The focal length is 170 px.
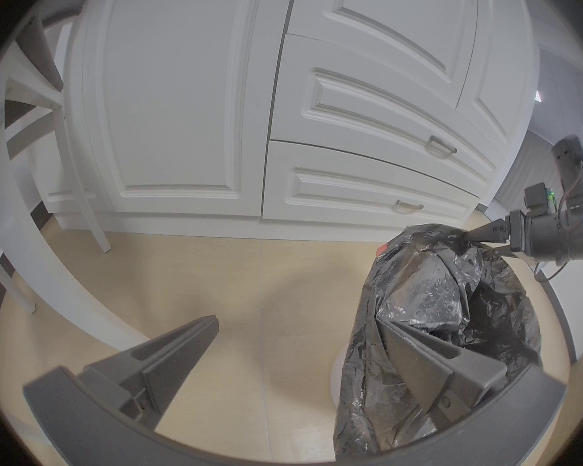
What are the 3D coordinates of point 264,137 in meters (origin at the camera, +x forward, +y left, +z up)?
(0.281, 0.050, 0.171)

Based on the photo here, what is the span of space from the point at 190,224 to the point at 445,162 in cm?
68.5

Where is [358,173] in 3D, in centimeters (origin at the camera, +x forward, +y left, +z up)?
(34.9, -14.6, 13.2)

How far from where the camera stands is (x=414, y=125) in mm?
272

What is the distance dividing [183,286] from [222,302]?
0.322 ft

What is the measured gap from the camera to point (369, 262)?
0.47m

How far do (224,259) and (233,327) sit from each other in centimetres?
16.7

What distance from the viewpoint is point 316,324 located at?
320mm

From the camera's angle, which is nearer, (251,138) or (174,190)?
(251,138)

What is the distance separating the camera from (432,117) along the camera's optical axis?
25.6 centimetres

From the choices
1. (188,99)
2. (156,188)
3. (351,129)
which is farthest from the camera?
(156,188)

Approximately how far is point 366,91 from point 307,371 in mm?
507

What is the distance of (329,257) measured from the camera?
0.46 m

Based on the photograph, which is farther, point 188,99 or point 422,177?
point 422,177

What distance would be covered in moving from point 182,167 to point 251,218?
0.629 ft

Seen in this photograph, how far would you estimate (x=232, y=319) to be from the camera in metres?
0.30

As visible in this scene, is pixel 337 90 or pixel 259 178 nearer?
pixel 337 90

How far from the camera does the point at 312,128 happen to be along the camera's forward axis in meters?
0.28

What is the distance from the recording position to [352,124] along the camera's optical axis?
27.5 cm

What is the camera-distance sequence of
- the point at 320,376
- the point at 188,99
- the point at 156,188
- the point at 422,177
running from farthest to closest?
the point at 422,177, the point at 156,188, the point at 320,376, the point at 188,99

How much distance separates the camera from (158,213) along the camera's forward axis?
359 millimetres

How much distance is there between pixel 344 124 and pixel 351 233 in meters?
0.30

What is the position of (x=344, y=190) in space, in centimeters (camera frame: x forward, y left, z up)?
(37.6, -12.3, 9.7)
